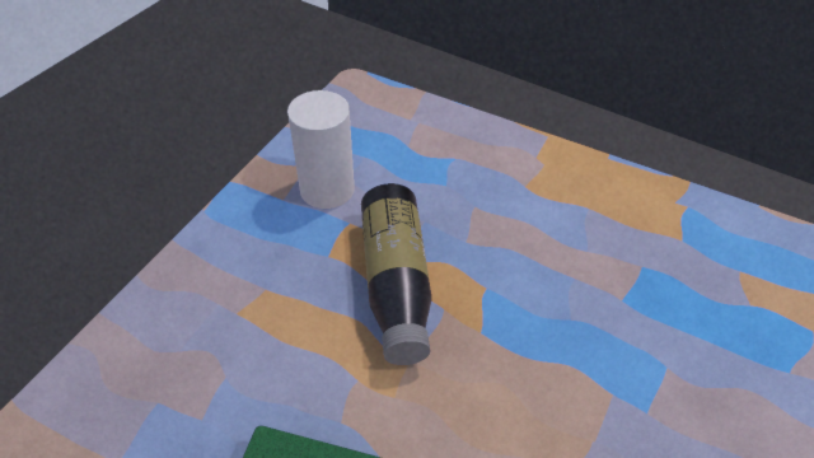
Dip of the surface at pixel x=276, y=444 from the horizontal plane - 0°
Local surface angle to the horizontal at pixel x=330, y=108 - 0°
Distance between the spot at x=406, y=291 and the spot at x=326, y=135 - 130mm
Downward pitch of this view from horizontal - 50°
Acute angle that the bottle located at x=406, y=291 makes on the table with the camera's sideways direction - 84°
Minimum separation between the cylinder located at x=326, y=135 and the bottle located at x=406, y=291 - 25mm
